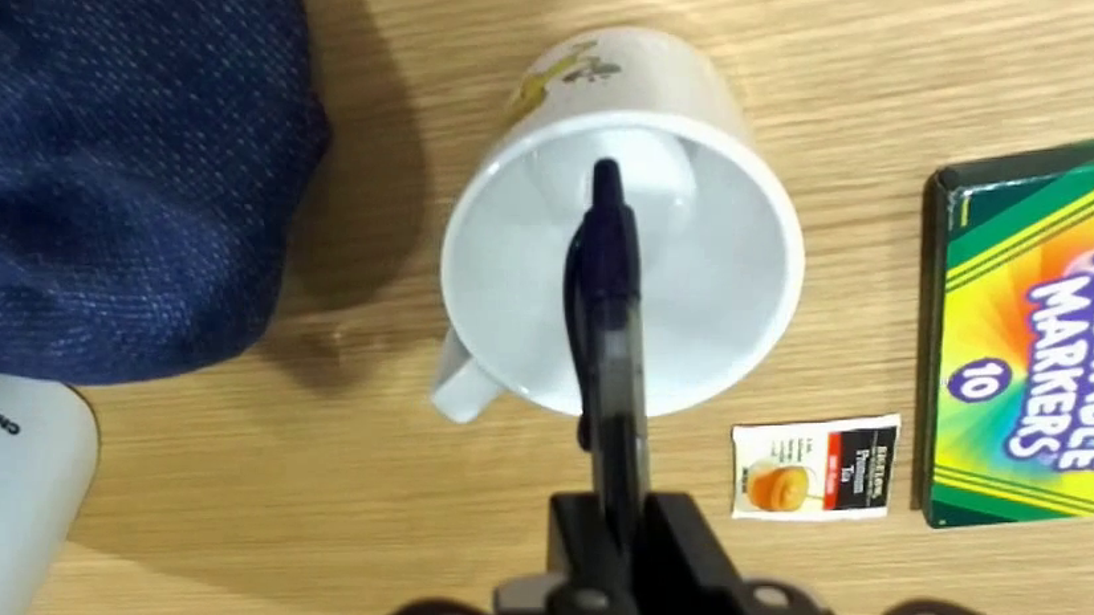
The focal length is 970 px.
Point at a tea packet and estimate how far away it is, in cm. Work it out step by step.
Location: (816, 469)
Opposite edges: (734, 474), (890, 465)
Size in pixels = √((890 − 734)² + (474 − 465)²) = 156 px
Physical size ≈ 6.3 cm
Distance from the camera = focal length × physical size ÷ size in pixels = 970 × 6.3 ÷ 156 = 39.2 cm
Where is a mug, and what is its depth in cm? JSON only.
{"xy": [739, 261], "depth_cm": 26.4}
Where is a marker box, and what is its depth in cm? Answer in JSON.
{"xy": [1085, 341], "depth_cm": 34.1}
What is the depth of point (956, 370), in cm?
35.6
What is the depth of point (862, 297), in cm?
35.4
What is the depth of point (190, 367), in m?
0.326
